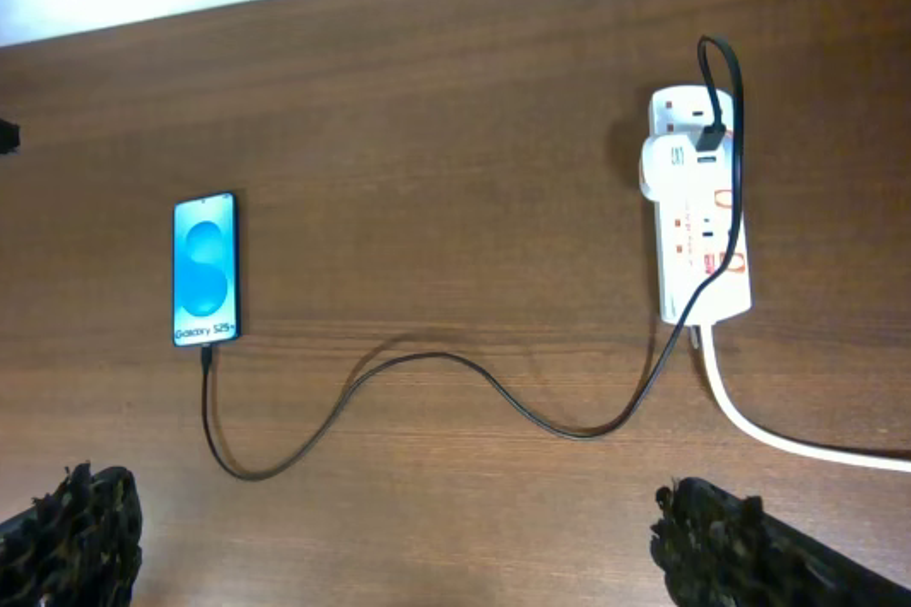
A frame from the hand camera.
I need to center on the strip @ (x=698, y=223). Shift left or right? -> right
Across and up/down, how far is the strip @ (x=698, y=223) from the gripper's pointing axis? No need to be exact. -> right 24 cm / down 6 cm
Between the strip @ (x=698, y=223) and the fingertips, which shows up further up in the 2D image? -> the strip @ (x=698, y=223)
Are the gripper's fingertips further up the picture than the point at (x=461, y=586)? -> yes
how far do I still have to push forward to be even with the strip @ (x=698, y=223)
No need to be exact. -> 37 cm
